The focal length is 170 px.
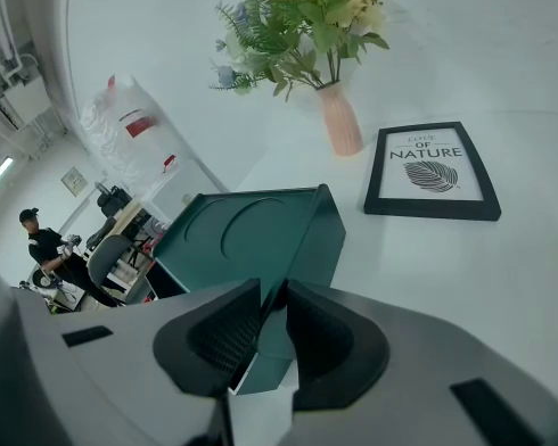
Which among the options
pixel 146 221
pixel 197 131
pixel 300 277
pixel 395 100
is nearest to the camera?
pixel 300 277

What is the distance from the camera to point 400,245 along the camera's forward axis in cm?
15.8

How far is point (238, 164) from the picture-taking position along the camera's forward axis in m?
0.631

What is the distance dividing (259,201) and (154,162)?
2.330 ft

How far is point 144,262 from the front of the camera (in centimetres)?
220.3

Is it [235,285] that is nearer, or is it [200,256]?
[235,285]

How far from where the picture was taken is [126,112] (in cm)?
46.5

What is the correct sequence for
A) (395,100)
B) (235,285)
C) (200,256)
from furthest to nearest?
1. (395,100)
2. (200,256)
3. (235,285)

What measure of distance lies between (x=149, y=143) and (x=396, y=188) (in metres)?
0.848

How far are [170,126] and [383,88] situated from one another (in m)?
0.798

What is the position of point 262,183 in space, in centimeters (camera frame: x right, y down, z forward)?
(-3.7, -8.7, 37.4)

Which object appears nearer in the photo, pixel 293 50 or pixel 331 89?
pixel 293 50

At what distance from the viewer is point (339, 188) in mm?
251

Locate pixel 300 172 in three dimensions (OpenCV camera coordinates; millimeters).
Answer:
(43, -100, 331)

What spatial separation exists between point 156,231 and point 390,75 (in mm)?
3136

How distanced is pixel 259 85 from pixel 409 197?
401 mm

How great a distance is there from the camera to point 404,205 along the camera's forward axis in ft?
0.556

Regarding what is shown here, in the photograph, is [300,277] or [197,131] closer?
[300,277]

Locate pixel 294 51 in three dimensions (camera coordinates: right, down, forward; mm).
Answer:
(25, -243, 175)

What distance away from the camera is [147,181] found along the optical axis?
2.114ft

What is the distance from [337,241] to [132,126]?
823 millimetres

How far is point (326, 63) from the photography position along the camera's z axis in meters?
0.194

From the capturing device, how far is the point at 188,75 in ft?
1.210
